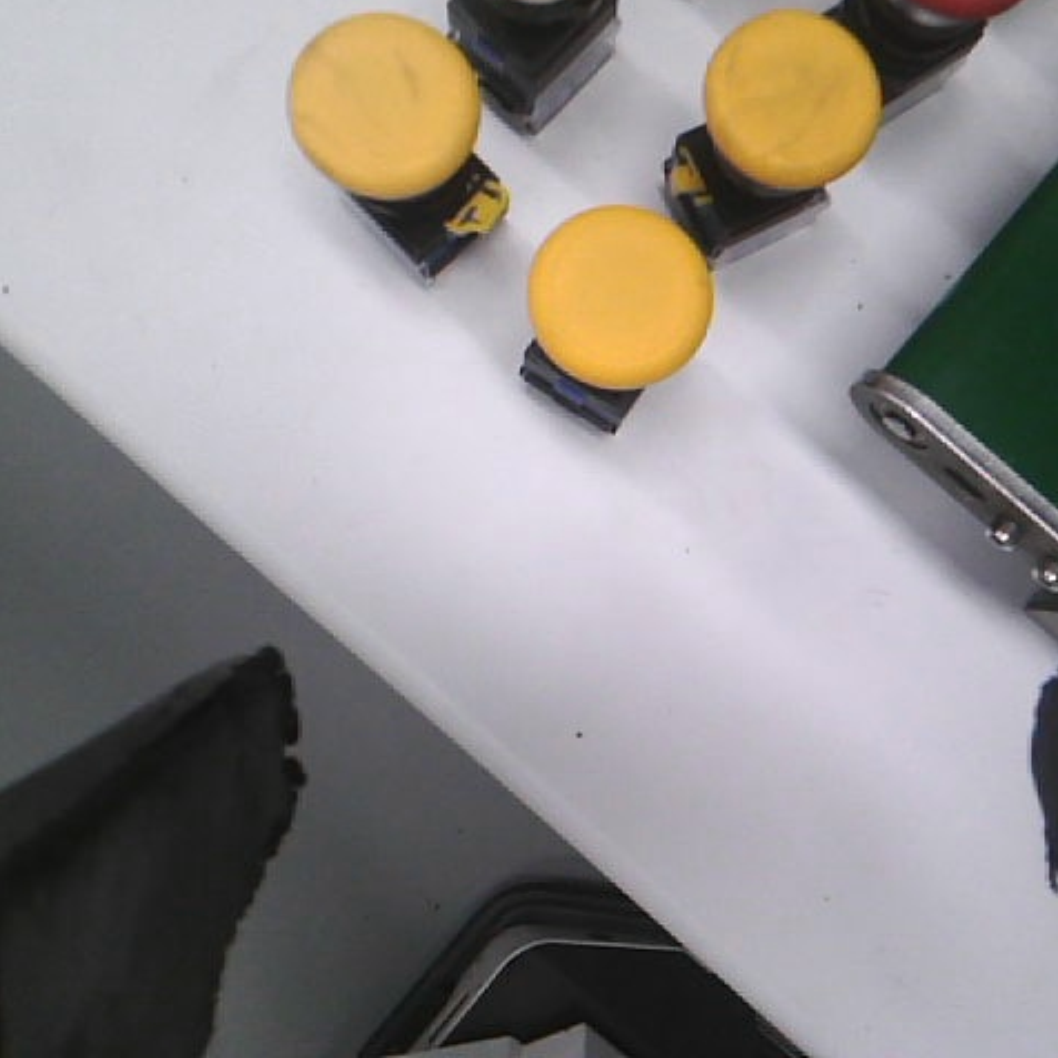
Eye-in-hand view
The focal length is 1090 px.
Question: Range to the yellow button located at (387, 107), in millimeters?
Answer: Close to 219 millimeters.

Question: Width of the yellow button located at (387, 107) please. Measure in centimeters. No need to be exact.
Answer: Just about 4 centimeters.

